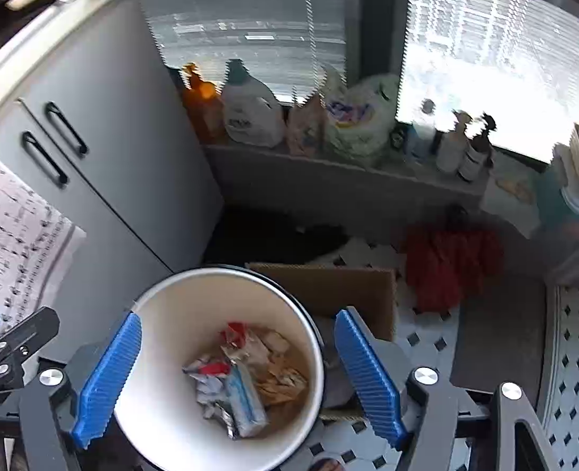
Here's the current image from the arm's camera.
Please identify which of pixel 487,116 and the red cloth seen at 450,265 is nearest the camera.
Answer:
Pixel 487,116.
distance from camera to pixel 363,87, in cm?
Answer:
63.8 cm.
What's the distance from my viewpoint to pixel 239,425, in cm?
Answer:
45.1 cm.
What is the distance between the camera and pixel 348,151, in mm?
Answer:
775 mm.
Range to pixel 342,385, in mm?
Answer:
791 mm.
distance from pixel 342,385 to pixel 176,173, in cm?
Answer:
70.0 cm.
